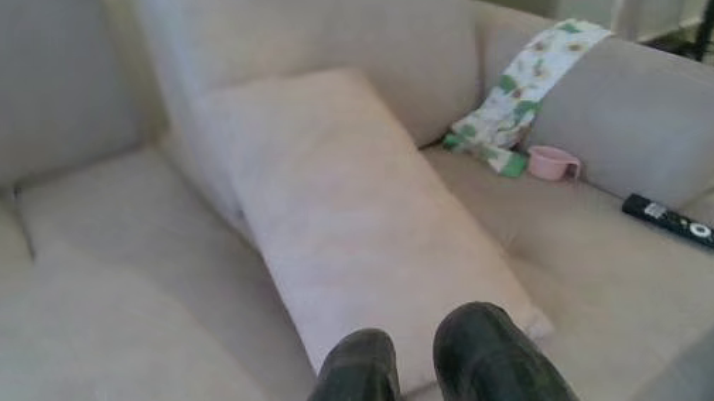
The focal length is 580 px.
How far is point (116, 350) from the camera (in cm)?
71.4
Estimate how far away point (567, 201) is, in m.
0.96
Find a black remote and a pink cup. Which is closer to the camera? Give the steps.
Black remote: at (677, 222), depth ≈ 89.9 cm
Pink cup: at (554, 160), depth ≈ 100.4 cm
Compare the depths: 89.9 < 100.4
Answer: black remote
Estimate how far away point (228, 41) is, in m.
0.85
